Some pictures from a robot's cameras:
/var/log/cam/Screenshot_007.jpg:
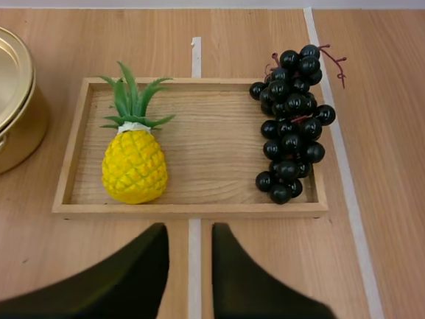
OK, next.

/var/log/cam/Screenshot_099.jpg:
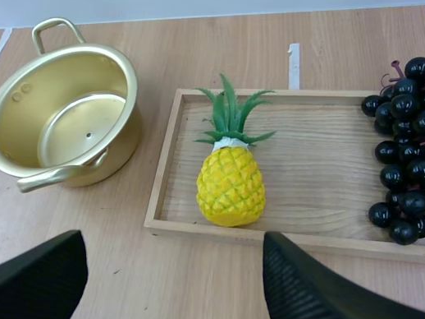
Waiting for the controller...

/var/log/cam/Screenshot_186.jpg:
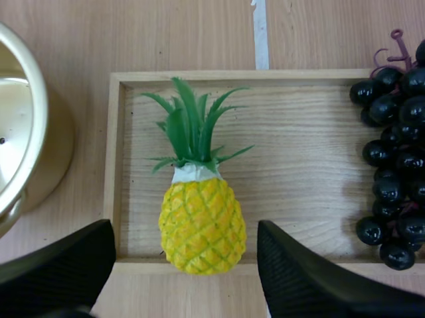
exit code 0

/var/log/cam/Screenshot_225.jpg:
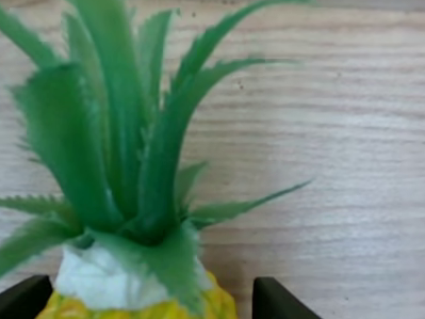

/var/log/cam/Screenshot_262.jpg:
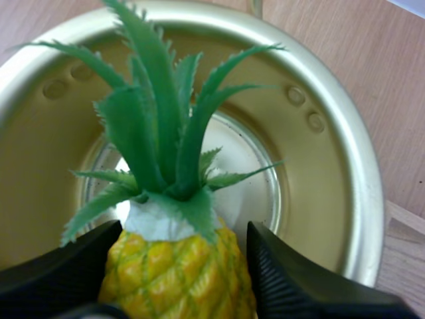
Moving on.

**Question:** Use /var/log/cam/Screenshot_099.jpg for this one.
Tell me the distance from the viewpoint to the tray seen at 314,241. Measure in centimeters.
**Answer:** approx. 26.3cm

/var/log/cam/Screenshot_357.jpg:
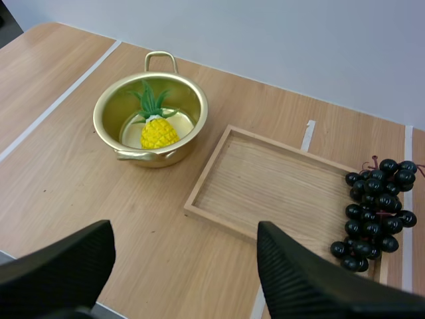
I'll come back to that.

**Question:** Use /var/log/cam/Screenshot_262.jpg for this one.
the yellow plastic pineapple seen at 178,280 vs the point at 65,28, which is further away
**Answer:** the point at 65,28

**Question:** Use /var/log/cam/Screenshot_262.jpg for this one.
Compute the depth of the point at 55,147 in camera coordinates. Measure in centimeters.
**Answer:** approx. 13.0cm

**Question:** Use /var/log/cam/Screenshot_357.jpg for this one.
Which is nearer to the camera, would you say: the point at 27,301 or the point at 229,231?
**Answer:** the point at 27,301

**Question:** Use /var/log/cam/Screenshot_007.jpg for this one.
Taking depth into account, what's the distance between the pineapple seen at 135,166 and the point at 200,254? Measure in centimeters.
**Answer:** approx. 10.6cm

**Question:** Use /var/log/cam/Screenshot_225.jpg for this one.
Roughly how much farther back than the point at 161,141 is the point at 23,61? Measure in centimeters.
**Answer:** approx. 4.7cm

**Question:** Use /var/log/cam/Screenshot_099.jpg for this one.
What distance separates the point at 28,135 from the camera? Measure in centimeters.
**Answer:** approx. 36.6cm

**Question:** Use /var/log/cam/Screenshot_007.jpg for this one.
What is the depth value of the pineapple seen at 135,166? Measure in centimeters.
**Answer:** approx. 24.6cm

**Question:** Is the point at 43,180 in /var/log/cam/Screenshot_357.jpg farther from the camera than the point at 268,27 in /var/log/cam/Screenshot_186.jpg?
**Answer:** yes

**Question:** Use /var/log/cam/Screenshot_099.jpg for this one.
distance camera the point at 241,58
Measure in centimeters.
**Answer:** approx. 39.8cm

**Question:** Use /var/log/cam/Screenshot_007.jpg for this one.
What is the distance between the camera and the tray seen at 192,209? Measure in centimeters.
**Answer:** approx. 27.6cm

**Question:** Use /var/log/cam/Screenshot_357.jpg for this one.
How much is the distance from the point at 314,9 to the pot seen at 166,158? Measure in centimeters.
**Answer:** approx. 30.1cm

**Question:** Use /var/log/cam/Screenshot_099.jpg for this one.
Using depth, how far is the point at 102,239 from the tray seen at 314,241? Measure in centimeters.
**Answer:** approx. 20.4cm

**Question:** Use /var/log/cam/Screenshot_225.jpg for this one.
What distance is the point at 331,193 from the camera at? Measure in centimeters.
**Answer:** approx. 13.8cm

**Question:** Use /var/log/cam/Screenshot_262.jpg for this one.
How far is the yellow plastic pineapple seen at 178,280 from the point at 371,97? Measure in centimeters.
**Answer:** approx. 18.3cm

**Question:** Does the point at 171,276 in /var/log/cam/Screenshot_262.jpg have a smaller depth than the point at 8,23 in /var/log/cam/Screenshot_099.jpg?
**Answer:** yes

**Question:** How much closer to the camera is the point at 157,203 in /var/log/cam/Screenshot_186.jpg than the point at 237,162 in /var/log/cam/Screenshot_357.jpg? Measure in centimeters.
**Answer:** 19.1cm

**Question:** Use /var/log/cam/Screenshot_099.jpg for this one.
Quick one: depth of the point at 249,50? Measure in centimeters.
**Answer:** approx. 40.2cm

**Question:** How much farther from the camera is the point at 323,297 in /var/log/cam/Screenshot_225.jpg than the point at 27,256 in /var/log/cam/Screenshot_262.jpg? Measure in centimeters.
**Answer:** 2.4cm

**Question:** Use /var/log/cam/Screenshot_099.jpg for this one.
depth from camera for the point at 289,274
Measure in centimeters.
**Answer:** approx. 8.8cm

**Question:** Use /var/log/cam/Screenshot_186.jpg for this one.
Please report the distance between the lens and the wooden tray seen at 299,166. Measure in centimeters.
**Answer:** approx. 21.4cm

